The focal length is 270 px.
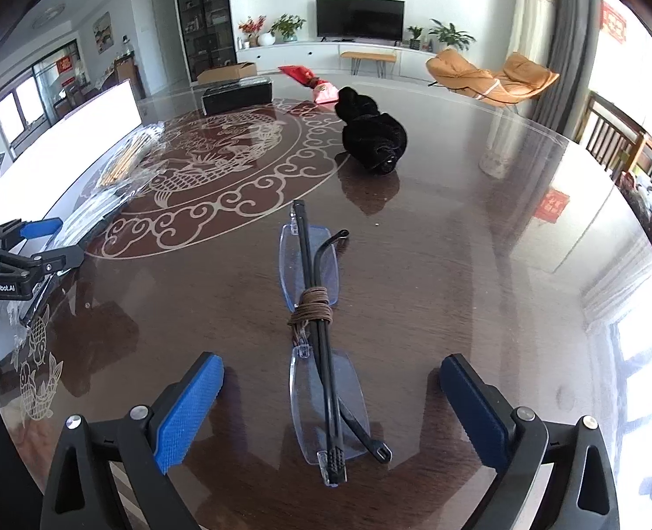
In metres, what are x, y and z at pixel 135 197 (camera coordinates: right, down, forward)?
(-0.197, -0.073, 0.222)

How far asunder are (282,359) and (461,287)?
112 millimetres

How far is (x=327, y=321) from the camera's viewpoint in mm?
108

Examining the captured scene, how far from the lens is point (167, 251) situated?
17.4 cm

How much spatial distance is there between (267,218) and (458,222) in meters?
0.143

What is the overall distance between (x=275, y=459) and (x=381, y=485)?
0.049 m

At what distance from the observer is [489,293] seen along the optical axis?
145 mm

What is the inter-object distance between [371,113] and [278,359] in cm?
22.6

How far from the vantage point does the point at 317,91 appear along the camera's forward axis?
1.133ft

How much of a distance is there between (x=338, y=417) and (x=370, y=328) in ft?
0.185

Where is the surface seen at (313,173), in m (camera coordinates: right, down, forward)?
(-0.011, -0.080, 0.226)

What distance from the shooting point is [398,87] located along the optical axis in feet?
1.387

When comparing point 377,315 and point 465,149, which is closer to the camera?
point 377,315

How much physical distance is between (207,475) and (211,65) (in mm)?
3666

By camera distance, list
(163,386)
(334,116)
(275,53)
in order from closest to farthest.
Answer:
1. (163,386)
2. (334,116)
3. (275,53)

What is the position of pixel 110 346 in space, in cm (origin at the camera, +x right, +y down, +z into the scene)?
(-13.7, 4.9, 12.4)

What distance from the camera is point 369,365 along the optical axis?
12.3cm

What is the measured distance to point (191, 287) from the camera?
0.154 m

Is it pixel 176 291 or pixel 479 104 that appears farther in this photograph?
pixel 479 104

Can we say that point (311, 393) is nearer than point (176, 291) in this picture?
Yes

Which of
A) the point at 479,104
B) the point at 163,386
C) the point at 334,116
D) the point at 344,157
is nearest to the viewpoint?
the point at 163,386

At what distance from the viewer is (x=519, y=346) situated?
0.401ft

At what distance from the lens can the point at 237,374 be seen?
12.1cm
